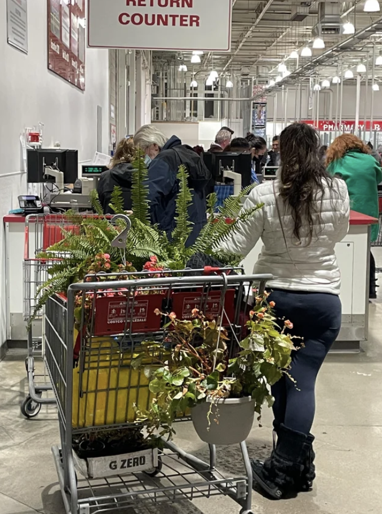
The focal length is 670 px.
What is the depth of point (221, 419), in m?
2.146
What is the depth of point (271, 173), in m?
7.090
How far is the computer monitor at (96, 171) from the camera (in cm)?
555.9
